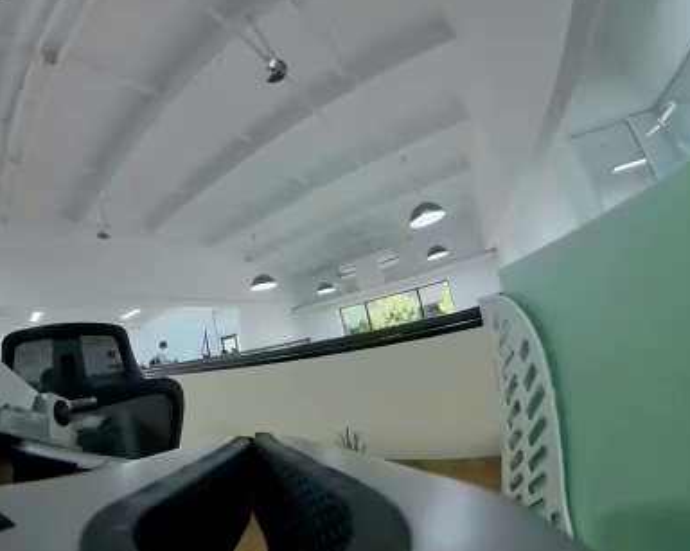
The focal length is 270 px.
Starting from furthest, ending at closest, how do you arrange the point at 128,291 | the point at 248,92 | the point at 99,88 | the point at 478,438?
1. the point at 128,291
2. the point at 248,92
3. the point at 99,88
4. the point at 478,438

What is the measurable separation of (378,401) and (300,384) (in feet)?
0.670

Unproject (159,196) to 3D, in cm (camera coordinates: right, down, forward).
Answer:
(-281.3, -133.8, 351.2)

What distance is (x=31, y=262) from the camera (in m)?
2.402

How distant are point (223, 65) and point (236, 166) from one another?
1491 millimetres

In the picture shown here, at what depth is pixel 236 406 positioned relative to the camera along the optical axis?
0.725m

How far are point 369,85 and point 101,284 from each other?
16.851 ft

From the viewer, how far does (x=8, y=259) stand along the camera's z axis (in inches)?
81.26

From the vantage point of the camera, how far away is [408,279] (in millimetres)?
6649

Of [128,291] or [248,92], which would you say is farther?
[128,291]

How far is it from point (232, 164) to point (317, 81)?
1549mm

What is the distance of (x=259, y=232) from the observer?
5.287m

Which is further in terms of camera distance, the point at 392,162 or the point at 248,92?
the point at 392,162

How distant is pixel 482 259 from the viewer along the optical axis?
627.6cm

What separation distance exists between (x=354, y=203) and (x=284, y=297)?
8.462 ft

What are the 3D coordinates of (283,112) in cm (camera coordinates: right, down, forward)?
(-64.1, -202.3, 305.5)

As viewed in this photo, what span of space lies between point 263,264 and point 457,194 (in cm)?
446.0

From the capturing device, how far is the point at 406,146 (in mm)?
4125

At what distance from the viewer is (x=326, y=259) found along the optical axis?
6.402 meters

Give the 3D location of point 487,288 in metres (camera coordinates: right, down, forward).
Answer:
(3.190, 0.235, 6.149)

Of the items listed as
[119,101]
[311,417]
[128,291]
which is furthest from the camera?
[128,291]

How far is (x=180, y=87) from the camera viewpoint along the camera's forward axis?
196.2cm
